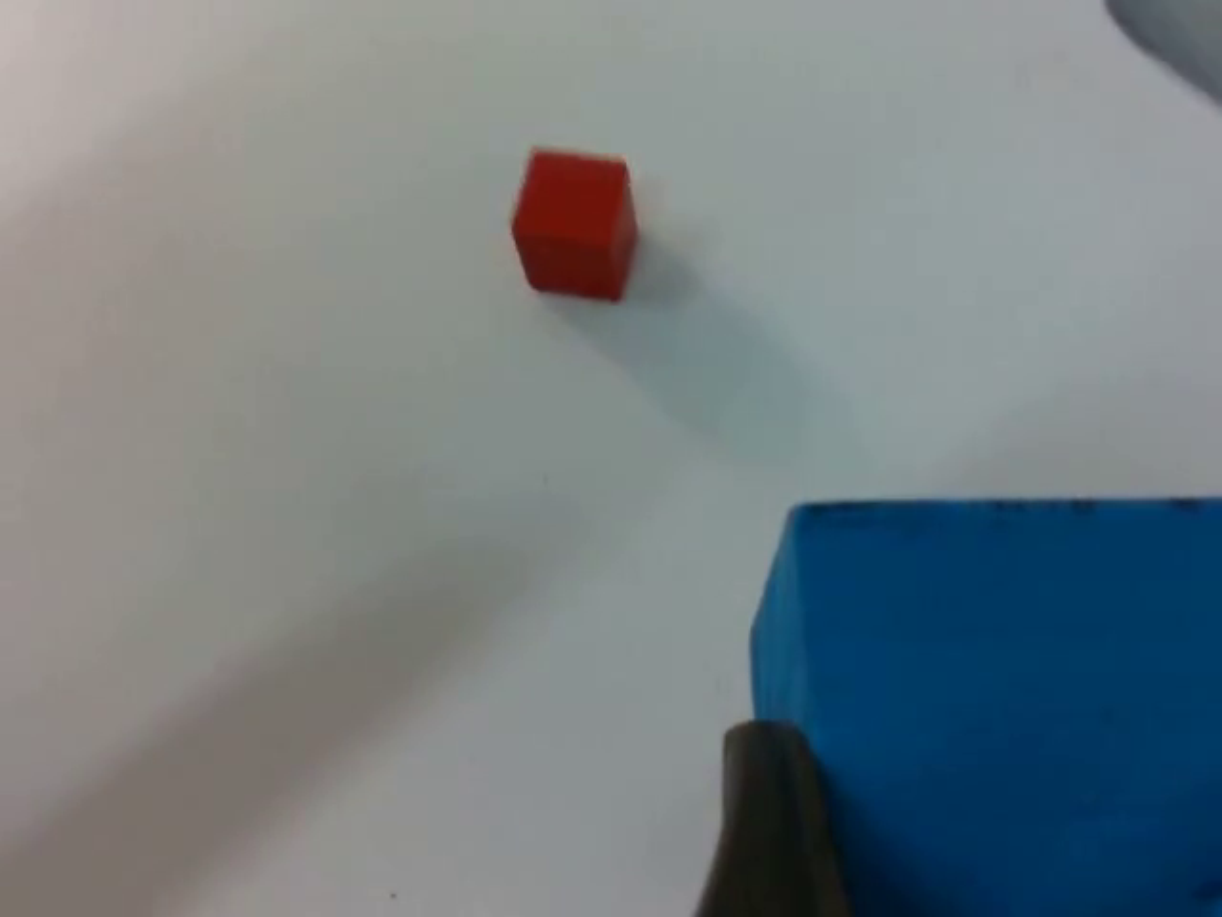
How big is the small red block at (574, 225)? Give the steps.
True size: about 4.0 cm
Edge pixels: (565, 294), (585, 154)
Apparent size = sqrt((585 - 565)^2 + (294 - 154)^2) = 141 px
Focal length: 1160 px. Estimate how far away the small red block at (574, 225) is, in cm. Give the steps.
Depth = focal length * true size / apparent size = 1160 * 4.0 / 141 = 32.9 cm
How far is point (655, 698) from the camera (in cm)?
29.6
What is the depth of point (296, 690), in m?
0.30
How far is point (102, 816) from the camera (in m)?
0.30
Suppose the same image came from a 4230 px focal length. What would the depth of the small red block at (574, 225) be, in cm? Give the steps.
Depth = focal length * true size / apparent size = 4230 * 4.0 / 141 = 120.0 cm
